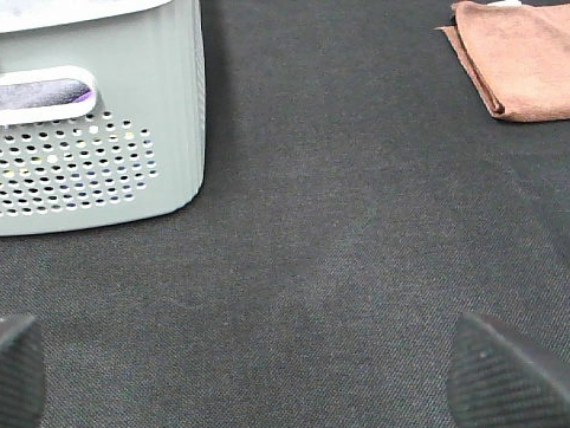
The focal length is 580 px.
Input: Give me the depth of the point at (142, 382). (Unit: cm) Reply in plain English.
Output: Looking through the camera, the point at (142, 382) is about 36 centimetres away.
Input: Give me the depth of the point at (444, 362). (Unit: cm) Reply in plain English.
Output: Looking through the camera, the point at (444, 362) is about 37 centimetres away.
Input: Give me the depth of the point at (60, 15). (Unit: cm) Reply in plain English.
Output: Looking through the camera, the point at (60, 15) is about 28 centimetres away.
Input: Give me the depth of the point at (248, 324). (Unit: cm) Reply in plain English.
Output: Looking through the camera, the point at (248, 324) is about 38 centimetres away.
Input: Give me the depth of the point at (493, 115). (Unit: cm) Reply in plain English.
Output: Looking through the camera, the point at (493, 115) is about 51 centimetres away.
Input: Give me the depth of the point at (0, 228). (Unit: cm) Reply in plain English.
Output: Looking through the camera, the point at (0, 228) is about 41 centimetres away.
